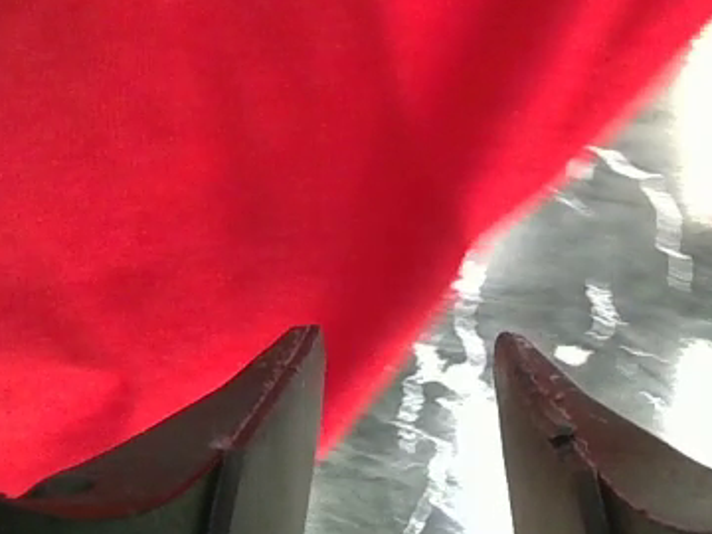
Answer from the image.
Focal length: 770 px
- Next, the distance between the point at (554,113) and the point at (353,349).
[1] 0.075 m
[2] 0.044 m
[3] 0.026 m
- [1] 0.075 m
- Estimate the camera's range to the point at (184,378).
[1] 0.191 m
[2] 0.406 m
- [1] 0.191 m
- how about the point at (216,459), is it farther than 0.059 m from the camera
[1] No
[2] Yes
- [2] Yes
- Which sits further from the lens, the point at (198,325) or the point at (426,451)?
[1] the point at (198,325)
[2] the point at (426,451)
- [2] the point at (426,451)
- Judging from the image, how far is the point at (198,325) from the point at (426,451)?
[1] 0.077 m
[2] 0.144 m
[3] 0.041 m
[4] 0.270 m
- [1] 0.077 m
